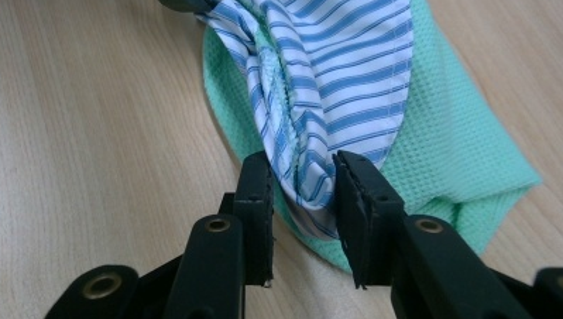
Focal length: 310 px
Input: What's the depth to the green cloth at [466, 150]? No need to be exact.
Output: It's 6 inches away.
Input: How far into the scene is the spot at [219, 179], counting from the camera? No need to be exact.
Output: About 5 inches.
Input: Distance from camera: which is greater, the spot at [521, 177] or the spot at [16, 299]?
Output: The spot at [521, 177] is farther.
Input: How far is the spot at [464, 120] from where the picture was taken? No need to be exact.
Output: About 6 inches.
Input: How far into the scene is the spot at [131, 264], counting from the camera? No need to be exact.
Output: The camera is 5 inches from the spot at [131, 264].
Input: Between the spot at [340, 187] and the spot at [409, 75], which is nearer the lens?
Output: Looks like the spot at [340, 187].
Input: distance from the spot at [219, 179] to the green cloth at [466, 150]? No need to be exact.
Output: The distance is about 4 inches.
Input: How far would I have to move to get from the spot at [464, 120] to the spot at [340, 187] in a straight line? No need to be exact.
Output: It comes to 4 inches.
